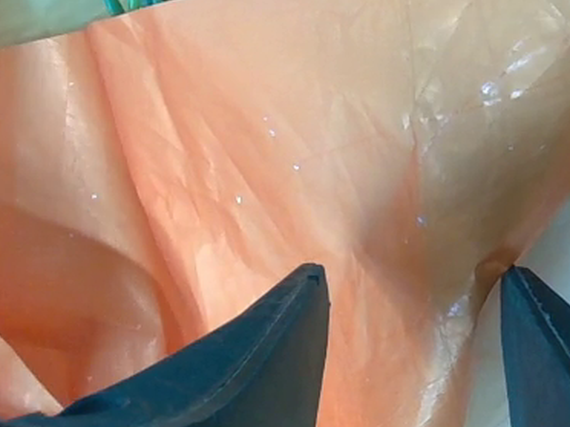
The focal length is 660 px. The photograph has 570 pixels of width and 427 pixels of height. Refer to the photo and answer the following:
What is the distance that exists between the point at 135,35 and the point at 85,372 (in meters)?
0.12

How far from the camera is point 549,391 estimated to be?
0.09 m

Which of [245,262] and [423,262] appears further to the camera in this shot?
[245,262]

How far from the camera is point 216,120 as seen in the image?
0.569 ft

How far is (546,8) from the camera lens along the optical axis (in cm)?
11.6

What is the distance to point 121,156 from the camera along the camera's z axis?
217 millimetres

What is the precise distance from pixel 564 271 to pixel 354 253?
5.6 centimetres

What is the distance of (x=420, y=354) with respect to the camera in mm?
161

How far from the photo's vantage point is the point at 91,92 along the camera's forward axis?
0.21 m

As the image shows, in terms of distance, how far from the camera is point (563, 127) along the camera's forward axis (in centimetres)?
12.6

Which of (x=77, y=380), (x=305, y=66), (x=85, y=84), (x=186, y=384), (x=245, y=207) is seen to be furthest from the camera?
(x=77, y=380)

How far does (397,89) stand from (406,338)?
0.208 feet

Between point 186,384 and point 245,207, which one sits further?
point 245,207

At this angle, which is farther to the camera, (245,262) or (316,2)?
(245,262)

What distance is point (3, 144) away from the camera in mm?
223

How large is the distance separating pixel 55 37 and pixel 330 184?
0.10 meters

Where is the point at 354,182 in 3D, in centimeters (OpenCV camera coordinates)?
(1.7, -0.7, 15.2)

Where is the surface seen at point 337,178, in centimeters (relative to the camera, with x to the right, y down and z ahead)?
(1.3, -0.8, 15.4)

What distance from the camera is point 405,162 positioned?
14.1cm

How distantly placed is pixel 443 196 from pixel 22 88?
0.14 m

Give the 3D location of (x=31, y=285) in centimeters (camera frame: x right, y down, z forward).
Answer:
(-8.2, 2.4, 24.0)

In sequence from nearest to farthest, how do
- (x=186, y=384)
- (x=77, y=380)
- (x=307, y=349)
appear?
1. (x=186, y=384)
2. (x=307, y=349)
3. (x=77, y=380)

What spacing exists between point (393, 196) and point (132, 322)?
0.13m
